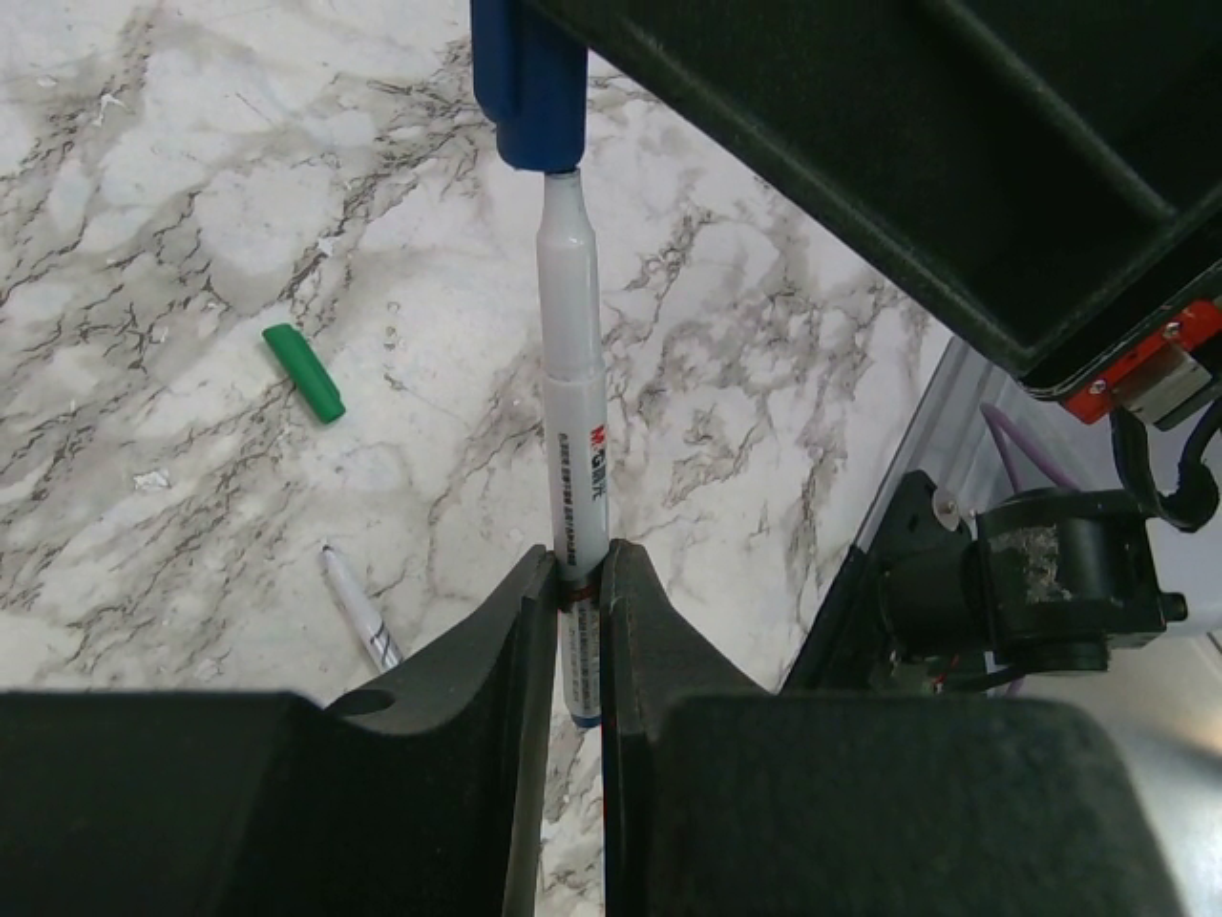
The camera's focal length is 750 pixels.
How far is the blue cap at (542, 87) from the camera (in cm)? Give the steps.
True size ≈ 1.3 cm
Opposite edges: (474, 87), (585, 87)
Size in pixels = 585 - 474 = 111 px
Depth = focal length * true size / size in pixels = 750 * 1.3 / 111 = 8.8 cm
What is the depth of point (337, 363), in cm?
30.8
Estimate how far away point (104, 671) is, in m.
0.237
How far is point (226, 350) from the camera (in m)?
0.285
